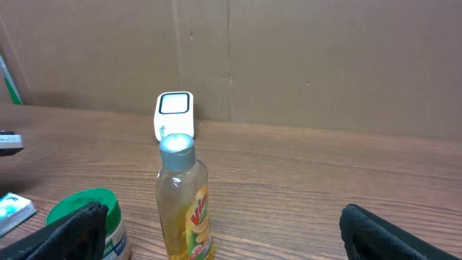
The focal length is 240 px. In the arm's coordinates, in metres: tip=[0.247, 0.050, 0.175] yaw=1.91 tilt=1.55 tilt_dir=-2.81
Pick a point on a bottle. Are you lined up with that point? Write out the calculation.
Bottle: at (182, 186)
Spot straight below the gripper: below the picture
Error right in the picture ≈ -0.043 m
Error up in the picture ≈ 0.097 m
Picture right, in the arm's axes = (cos(yaw), sin(yaw)) = (cos(1.91), sin(1.91)) = (-0.333, 0.943)
Picture up, in the arm's axes = (-sin(yaw), cos(yaw)) = (-0.943, -0.333)
Move = error right × picture right + error up × picture up = -0.043 × (-0.333, 0.943) + 0.097 × (-0.943, -0.333) = (-0.077, -0.073) m
Goal = tip + move = (0.247, 0.050) + (-0.077, -0.073) = (0.170, -0.023) m
Length of the move = √((-0.077)² + (-0.073)²) = 0.106 m
Lined up (within 0.02 m)? 0.106 ≥ 0.02, so no
